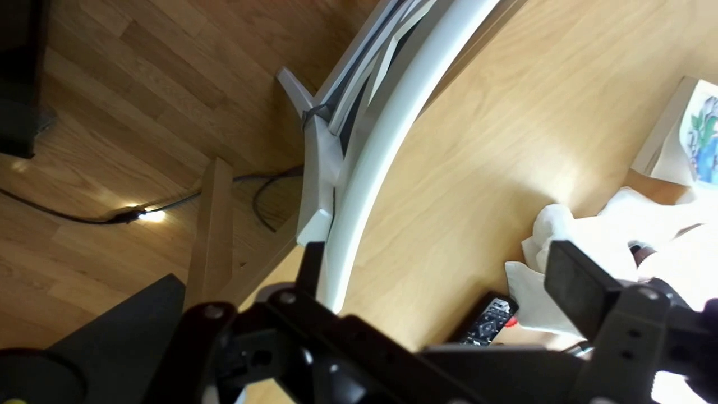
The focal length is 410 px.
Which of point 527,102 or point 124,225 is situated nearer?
point 527,102

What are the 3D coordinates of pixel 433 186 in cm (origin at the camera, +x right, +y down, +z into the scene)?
(8.8, -2.3, 50.6)

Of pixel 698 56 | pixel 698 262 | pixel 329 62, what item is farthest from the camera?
pixel 329 62

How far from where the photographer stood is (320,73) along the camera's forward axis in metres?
1.15

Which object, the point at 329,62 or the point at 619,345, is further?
the point at 329,62

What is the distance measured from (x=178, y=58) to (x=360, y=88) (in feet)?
2.25

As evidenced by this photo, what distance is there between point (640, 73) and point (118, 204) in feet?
4.04

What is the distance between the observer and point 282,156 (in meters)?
1.23

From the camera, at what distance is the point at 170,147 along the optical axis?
1129 mm

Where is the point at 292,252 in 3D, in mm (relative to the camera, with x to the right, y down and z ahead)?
(-83, 57, 491)

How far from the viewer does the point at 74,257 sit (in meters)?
1.20

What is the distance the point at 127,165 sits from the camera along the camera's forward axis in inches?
44.11

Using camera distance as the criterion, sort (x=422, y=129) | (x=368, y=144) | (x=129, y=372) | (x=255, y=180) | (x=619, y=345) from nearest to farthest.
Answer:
(x=619, y=345)
(x=368, y=144)
(x=422, y=129)
(x=255, y=180)
(x=129, y=372)

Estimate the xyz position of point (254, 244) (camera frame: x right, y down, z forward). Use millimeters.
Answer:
(-353, 131, 1349)

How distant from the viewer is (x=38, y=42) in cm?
82.8

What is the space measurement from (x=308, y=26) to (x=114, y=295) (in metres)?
1.01

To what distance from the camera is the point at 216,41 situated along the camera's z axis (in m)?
1.04

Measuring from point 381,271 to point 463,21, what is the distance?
0.35 meters

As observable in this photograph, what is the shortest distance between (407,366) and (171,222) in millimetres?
1287

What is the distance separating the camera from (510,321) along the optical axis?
65.1 centimetres

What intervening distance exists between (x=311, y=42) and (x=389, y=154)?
0.93 meters

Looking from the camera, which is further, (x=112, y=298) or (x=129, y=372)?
(x=129, y=372)

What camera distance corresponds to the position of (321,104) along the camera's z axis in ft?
2.45
